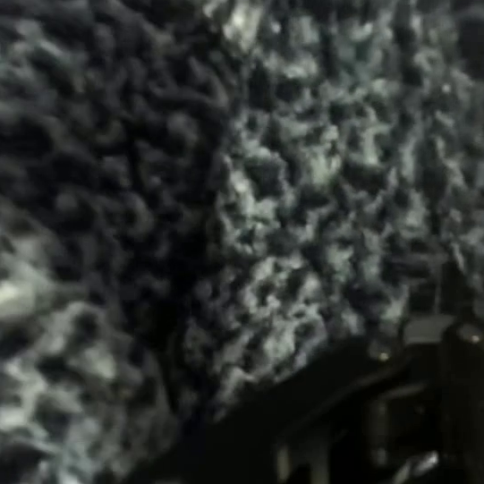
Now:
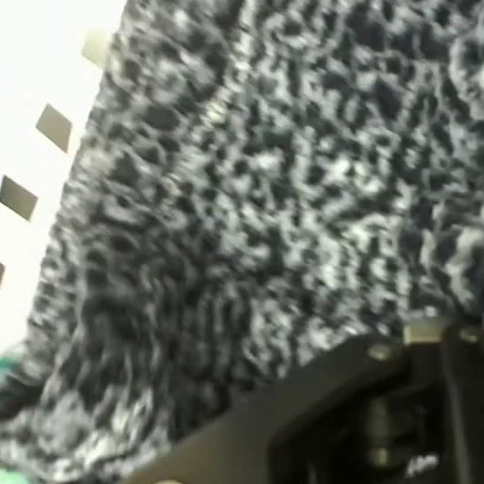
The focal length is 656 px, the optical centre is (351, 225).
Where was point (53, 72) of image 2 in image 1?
out of view
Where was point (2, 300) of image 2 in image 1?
out of view
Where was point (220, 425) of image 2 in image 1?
on the gripper
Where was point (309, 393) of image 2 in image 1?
on the gripper
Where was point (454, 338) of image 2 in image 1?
on the gripper
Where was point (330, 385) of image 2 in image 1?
on the gripper
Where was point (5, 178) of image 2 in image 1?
out of view
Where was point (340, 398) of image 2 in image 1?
on the gripper
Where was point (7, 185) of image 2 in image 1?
out of view
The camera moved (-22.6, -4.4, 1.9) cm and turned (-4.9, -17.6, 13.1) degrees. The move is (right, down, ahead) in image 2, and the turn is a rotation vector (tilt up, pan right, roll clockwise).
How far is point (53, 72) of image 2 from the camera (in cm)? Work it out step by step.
Same point in image 1: out of view, so can't triangulate
Depth ≈ 34.0 cm
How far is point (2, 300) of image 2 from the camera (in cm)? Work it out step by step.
Same point in image 1: out of view, so can't triangulate
Depth ≈ 38.4 cm
